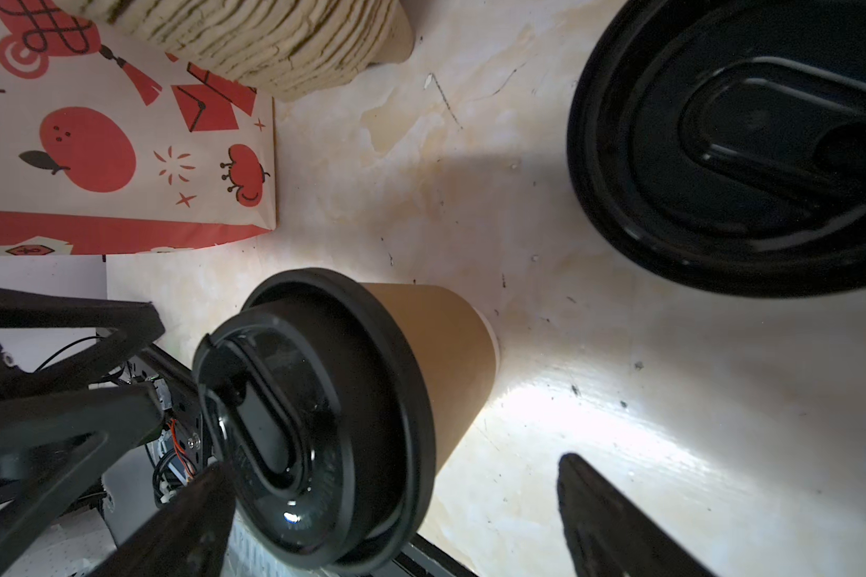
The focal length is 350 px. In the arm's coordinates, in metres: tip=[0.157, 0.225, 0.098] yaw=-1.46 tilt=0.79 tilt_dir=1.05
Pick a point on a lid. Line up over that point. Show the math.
Lid: pixel (308, 377)
Where the gripper would land: (398, 479)
Gap right in the picture ≈ -0.020 m
Gap up in the picture ≈ 0.025 m
Picture right, in the arm's axes = (cos(yaw), sin(yaw)) = (cos(-1.46), sin(-1.46)) = (0.111, -0.994)
Picture up, in the arm's axes = (-sin(yaw), cos(yaw)) = (0.994, 0.111)
Move = gap right × picture right + gap up × picture up = -0.020 × (0.111, -0.994) + 0.025 × (0.994, 0.111) = (0.023, 0.023) m
Target = tip + move = (0.157, 0.225) + (0.023, 0.023) = (0.180, 0.248) m
Distance to move = √(0.023² + 0.023²) = 0.033 m
Already lined up (within 0.02 m)? 0.033 ≥ 0.02, so no
